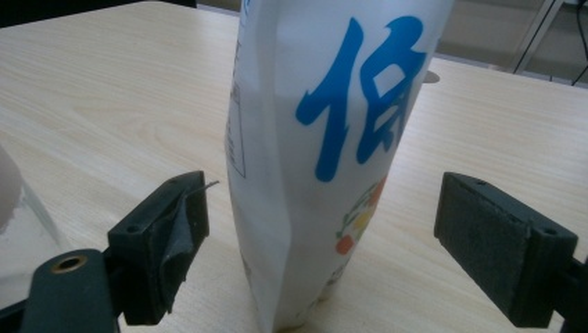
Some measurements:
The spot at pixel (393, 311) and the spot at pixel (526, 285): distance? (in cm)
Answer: 9.1 centimetres.
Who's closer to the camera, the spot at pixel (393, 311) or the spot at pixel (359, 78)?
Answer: The spot at pixel (359, 78).
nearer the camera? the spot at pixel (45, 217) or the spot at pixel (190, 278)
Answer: The spot at pixel (45, 217).
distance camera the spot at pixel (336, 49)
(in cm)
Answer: 6.1 centimetres.
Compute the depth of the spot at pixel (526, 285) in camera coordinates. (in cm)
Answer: 6.6 centimetres.
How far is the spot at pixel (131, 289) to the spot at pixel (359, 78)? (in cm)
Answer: 6.8 centimetres.
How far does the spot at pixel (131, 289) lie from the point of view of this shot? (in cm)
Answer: 6.6 centimetres.
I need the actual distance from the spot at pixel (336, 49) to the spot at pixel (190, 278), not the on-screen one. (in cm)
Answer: 13.6 centimetres.
